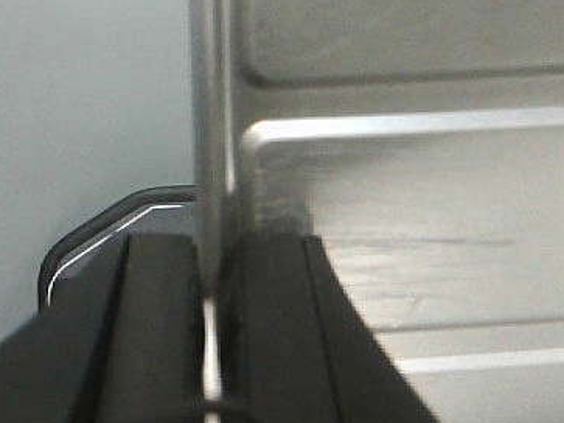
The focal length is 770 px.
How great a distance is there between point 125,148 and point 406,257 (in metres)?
0.850

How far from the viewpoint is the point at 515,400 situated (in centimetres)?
15.5

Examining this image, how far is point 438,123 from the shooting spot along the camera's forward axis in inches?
5.27

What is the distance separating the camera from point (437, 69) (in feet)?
0.431

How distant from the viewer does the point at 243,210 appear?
134mm

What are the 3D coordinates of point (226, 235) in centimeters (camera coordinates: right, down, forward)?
(-0.9, 0.4, 12.6)

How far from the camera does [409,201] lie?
138mm

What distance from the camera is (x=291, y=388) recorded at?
82 mm

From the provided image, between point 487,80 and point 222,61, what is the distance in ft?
0.148

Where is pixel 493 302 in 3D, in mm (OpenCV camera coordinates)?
(38, 16, 147)

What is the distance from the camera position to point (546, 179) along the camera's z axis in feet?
0.463

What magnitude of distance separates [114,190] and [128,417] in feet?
2.961

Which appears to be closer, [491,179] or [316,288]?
[316,288]

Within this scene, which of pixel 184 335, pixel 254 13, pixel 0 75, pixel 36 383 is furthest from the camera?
pixel 0 75

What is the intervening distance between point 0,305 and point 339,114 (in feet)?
3.023

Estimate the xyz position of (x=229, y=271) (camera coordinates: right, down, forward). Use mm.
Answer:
(-8, 9, 117)

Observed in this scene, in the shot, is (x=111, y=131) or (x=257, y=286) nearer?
(x=257, y=286)

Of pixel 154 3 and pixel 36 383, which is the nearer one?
pixel 36 383

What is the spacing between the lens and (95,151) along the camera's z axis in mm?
952

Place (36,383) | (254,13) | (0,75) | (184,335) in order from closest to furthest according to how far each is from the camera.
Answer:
(36,383) → (184,335) → (254,13) → (0,75)

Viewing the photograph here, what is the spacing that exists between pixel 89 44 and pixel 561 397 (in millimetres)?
854

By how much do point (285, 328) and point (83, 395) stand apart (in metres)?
0.026

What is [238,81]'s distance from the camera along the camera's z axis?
127 mm
